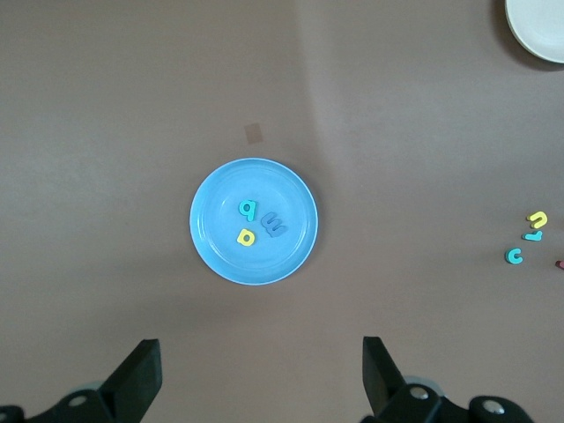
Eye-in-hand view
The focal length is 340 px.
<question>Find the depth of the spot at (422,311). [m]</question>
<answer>0.561 m</answer>
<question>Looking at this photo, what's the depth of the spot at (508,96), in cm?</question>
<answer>52.7 cm</answer>
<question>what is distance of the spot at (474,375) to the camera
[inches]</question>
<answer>22.4 in</answer>
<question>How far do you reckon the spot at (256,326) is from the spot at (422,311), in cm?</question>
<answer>27.5 cm</answer>
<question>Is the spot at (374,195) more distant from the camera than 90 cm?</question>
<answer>Nope</answer>
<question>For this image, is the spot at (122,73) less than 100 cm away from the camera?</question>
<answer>Yep</answer>
